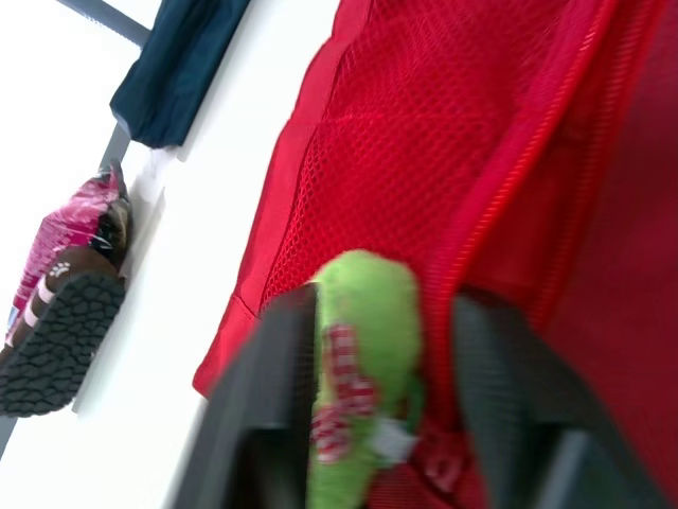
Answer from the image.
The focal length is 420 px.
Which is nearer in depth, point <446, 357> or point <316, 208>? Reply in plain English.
I'd say point <446, 357>.
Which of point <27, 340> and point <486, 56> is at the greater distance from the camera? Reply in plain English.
The farther one is point <27, 340>.
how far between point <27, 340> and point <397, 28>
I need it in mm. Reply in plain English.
roughly 371mm
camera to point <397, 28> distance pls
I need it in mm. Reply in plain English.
Somewhere near 151mm.
